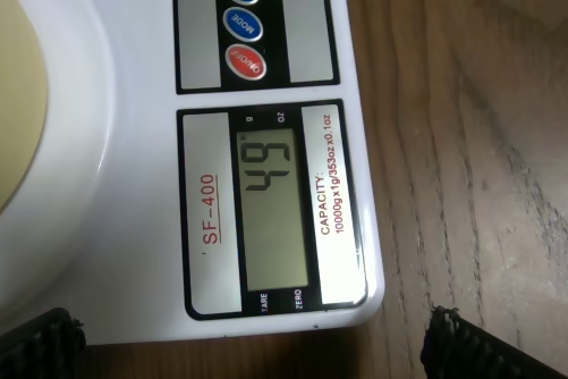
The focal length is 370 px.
Looking down the gripper's axis, how far ahead of the tips is the scale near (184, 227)?
1.2 inches

Looking down the gripper's axis, how far ahead of the tips is the blue button near (243, 23)?
2.9 inches

How far must the end effector travel sideways and vertically to aim directly at the scale?
0.9 inches to the left / 0.6 inches up

